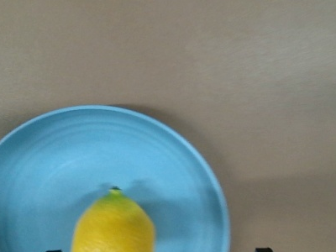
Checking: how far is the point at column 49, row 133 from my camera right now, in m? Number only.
0.244

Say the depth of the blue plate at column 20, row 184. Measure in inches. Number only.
9.9

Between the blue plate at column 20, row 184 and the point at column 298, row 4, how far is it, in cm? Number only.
25.6

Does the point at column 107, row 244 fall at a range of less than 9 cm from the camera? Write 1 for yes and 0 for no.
0

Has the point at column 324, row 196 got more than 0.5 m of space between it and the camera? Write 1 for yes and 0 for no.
0

